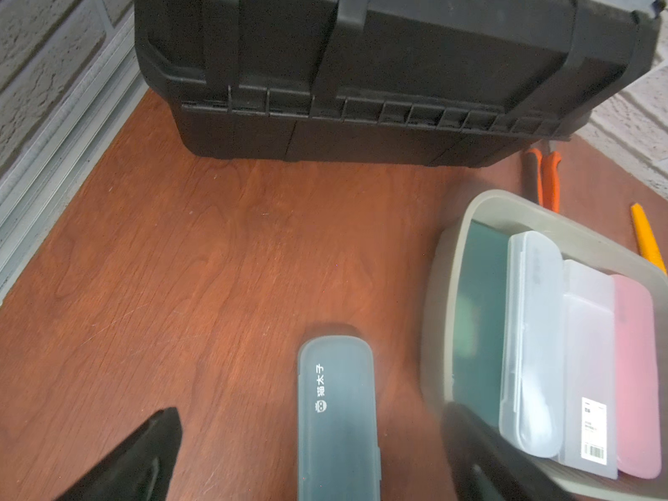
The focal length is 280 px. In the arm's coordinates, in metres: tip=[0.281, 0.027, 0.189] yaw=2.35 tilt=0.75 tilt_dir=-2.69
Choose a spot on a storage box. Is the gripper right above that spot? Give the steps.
Storage box: pixel (506, 212)
Where the gripper would land: (258, 359)
Gap right in the image ≈ 0.279 m
Gap up in the image ≈ 0.152 m
Image right, in the arm's axes = (cos(yaw), sin(yaw)) = (cos(2.35), sin(2.35)) = (-0.703, 0.711)
Image up, in the arm's axes = (-sin(yaw), cos(yaw)) = (-0.711, -0.703)
Move = gap right × image right + gap up × image up = 0.279 × (-0.703, 0.711) + 0.152 × (-0.711, -0.703) = (-0.304, 0.092) m
New position = tip + move = (0.281, 0.027) + (-0.304, 0.092) = (-0.023, 0.119) m
Distance to move = √((-0.304)² + 0.092²) = 0.318 m
Lined up (within 0.02 m)? 0.318 ≥ 0.02, so no
